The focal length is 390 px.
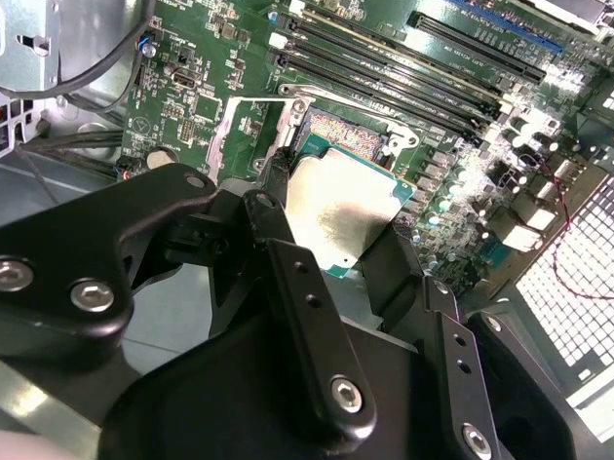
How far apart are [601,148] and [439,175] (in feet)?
0.336

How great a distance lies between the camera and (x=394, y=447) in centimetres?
6.8

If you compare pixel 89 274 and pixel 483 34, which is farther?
pixel 483 34

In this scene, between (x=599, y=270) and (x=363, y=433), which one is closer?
(x=363, y=433)

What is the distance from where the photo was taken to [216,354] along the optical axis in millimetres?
69

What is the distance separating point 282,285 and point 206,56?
208 mm

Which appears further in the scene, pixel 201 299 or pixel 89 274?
pixel 201 299

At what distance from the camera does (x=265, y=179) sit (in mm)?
138

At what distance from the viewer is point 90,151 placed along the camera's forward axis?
0.290 metres

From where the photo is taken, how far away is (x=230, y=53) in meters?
0.240

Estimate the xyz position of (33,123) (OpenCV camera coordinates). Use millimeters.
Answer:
(-194, -76, 270)

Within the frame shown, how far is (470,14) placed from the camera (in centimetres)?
22.3

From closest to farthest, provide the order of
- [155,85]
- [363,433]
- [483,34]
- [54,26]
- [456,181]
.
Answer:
[363,433] → [54,26] → [483,34] → [155,85] → [456,181]

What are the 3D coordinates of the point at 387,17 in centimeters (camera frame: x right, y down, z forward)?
(4.8, -12.6, 22.6)

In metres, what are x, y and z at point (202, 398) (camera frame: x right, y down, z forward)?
(-0.016, 0.026, 0.060)

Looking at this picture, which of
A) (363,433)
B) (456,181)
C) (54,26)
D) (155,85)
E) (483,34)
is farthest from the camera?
(456,181)

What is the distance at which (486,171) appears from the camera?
0.929 feet

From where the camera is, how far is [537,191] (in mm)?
277

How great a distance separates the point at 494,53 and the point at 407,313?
0.198m

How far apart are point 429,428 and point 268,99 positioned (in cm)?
21.9

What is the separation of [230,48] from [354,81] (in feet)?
0.263

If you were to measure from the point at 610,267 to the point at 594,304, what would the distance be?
0.079ft

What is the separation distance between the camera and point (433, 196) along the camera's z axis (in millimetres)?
295
